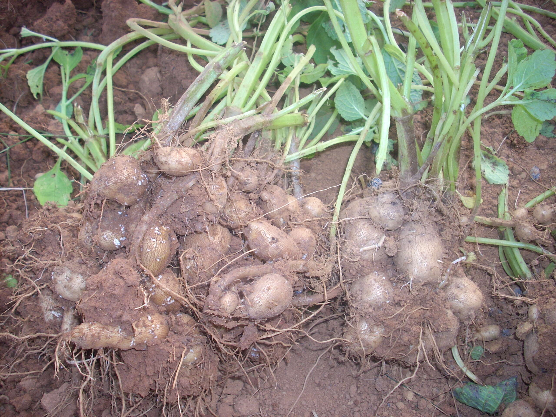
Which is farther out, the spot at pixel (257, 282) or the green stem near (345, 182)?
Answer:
The green stem near (345, 182)
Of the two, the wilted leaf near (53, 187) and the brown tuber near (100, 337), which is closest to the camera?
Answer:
The brown tuber
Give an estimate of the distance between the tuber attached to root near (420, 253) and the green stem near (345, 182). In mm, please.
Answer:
111 millimeters
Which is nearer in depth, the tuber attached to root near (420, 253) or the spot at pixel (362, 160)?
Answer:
The tuber attached to root near (420, 253)
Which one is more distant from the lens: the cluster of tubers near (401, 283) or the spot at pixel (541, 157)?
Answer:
The spot at pixel (541, 157)
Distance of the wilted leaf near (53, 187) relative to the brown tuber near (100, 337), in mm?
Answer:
252 millimeters
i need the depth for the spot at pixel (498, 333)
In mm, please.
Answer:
489 millimeters
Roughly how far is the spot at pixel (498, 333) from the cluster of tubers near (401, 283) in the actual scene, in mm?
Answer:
140 millimeters
